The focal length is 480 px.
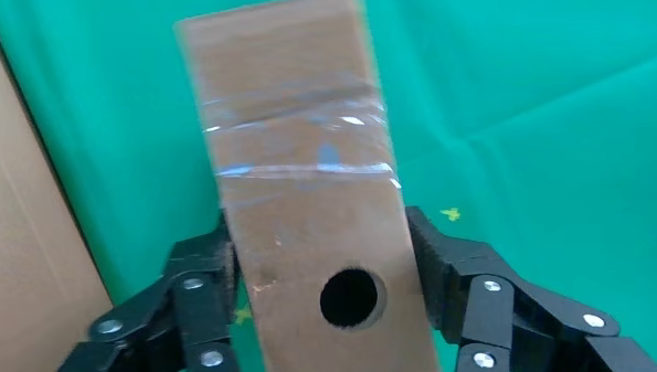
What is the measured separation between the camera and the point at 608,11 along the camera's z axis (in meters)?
0.391

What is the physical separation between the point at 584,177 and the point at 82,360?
15.75 inches

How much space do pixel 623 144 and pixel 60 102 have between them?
17.14 inches

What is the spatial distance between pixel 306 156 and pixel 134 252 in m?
0.260

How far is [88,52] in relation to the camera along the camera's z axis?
1.110ft

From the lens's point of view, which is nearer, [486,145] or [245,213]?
[245,213]

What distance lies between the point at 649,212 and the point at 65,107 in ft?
1.531

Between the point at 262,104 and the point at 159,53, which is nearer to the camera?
the point at 262,104

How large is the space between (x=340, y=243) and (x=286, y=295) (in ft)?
0.074

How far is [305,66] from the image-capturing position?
0.145 metres

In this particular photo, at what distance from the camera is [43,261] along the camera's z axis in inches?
11.00

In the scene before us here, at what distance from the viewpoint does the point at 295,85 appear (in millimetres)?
144

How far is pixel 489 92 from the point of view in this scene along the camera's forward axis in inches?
15.03

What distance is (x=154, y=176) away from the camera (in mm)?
352

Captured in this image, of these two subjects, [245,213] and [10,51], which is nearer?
[245,213]

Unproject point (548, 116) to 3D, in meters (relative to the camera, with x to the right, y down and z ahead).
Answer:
(0.170, -0.054, 0.390)

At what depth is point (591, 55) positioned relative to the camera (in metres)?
0.392

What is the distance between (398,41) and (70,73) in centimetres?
24.2

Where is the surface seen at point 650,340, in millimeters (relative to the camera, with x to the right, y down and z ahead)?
(276, 133, 425)

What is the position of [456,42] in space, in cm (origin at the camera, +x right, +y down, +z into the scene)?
(9.5, -10.8, 37.5)

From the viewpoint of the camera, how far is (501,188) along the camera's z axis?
0.389 metres
